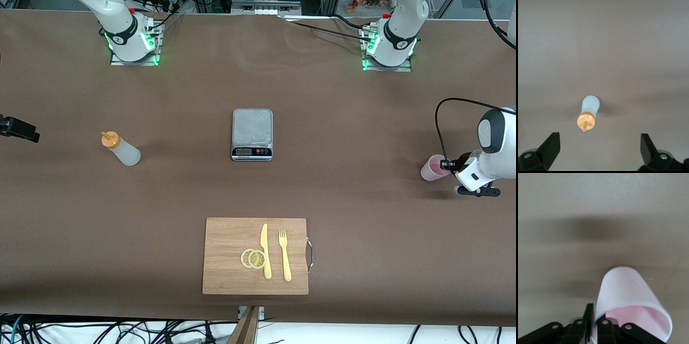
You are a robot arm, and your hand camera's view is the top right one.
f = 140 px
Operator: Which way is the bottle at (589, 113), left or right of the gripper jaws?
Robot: left
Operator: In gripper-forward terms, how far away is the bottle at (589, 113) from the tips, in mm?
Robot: approx. 250 mm
